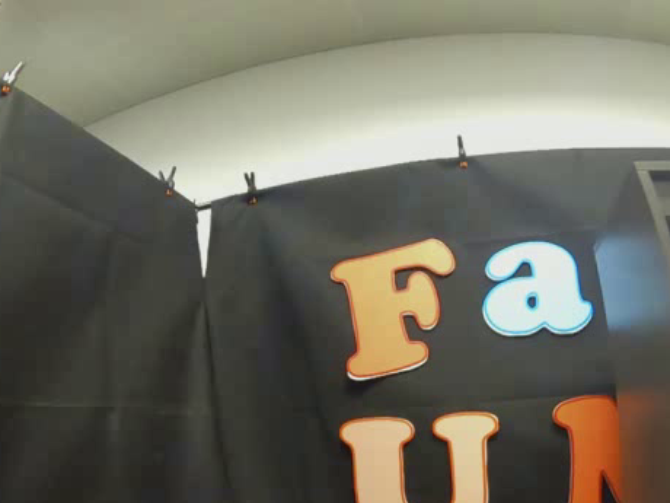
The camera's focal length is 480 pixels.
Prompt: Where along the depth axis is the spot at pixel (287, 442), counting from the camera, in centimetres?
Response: about 100.3 cm

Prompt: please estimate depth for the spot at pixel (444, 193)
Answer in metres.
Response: about 1.134 m

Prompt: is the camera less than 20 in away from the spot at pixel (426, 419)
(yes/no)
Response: no

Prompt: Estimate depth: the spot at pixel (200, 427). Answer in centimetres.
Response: about 99.3 cm

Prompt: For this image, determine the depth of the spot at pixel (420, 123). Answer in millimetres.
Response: about 1675 mm

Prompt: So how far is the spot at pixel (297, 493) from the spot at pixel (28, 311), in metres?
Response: about 0.754 m

